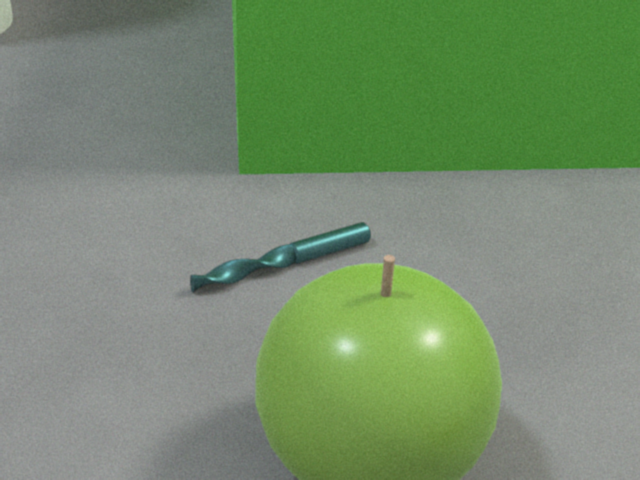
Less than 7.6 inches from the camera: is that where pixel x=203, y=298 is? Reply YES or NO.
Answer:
NO
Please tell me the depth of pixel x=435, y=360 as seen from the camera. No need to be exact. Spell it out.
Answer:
Eight inches
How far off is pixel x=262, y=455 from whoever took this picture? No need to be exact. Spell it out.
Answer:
Nine inches
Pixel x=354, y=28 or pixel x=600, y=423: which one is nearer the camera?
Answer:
Pixel x=600, y=423
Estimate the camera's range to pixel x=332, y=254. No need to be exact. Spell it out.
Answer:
Twelve inches
